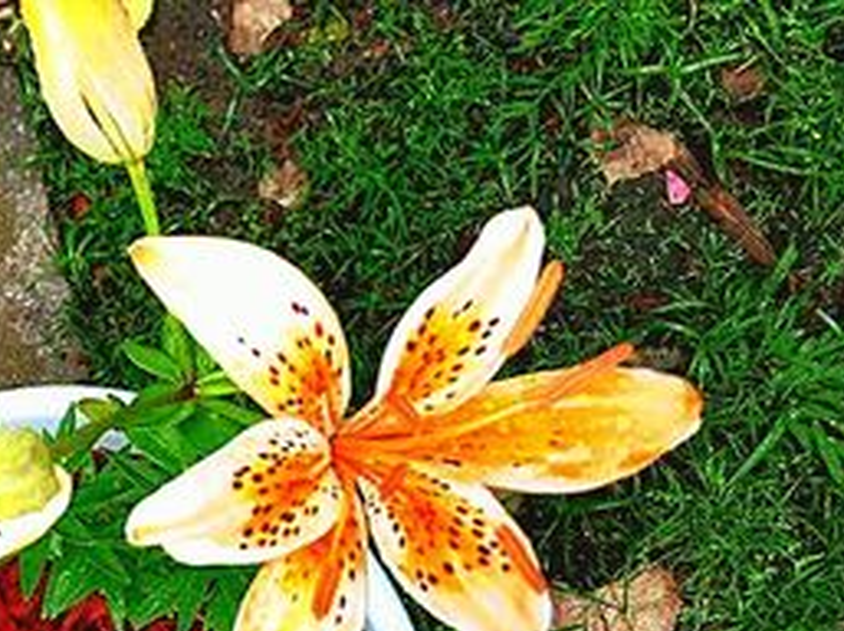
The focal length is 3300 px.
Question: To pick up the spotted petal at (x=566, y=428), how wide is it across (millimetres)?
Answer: roughly 34mm

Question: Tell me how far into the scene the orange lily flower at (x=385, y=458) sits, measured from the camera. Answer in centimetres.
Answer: roughly 98.2cm

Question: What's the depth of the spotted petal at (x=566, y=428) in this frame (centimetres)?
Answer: roughly 97.5cm

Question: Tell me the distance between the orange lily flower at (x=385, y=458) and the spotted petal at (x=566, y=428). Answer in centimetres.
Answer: roughly 5.4cm

